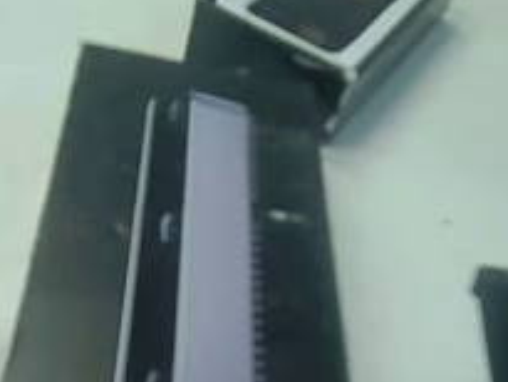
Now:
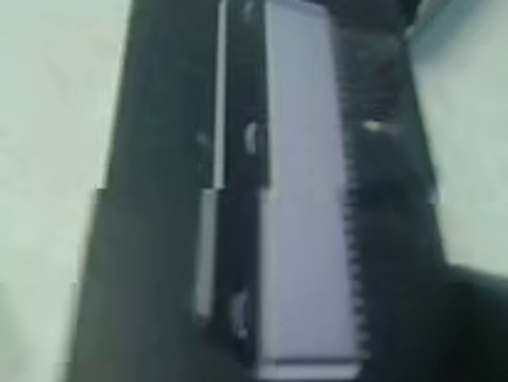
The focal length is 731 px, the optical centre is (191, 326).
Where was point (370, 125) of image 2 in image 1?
[276, 215]
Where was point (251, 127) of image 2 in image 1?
[166, 218]
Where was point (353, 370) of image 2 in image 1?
out of view
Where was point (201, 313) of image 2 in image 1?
out of view
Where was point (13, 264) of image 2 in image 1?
out of view
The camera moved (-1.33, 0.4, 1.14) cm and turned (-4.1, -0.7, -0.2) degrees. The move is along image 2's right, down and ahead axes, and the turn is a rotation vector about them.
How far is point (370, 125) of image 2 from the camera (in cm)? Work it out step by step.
Match in image 1: (276, 215)
Lens distortion: small
Corrected for the turn = (276, 215) rotated by (4.1, 0.7, 0.2) degrees = (287, 161)
Parallax in x = 287 − 370 = -83 px
Pixels from centre = 287 − 191 = 96 px
Depth = (focal length × move right − pixels from centre × move ahead) ÷ parallax = (731 × (-1.33) − 96 × 1.14) ÷ (-83) = (-972.23 − 109.44) ÷ (-83) = -1081.67 ÷ (-83) = 13.0 cm
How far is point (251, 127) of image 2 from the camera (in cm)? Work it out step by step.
Match in image 1: (166, 218)
Lens distortion: small
Corrected for the turn = (166, 218) rotated by (4.1, 0.7, 0.2) degrees = (175, 164)
Parallax in x = 175 − 251 = -76 px
Pixels from centre = 175 − 191 = -16 px
Depth = (focal length × move right − pixels from centre × move ahead) ÷ parallax = (731 × (-1.33) − (-16) × 1.14) ÷ (-76) = (-972.23 − (-18.24)) ÷ (-76) = -953.99 ÷ (-76) = 12.6 cm
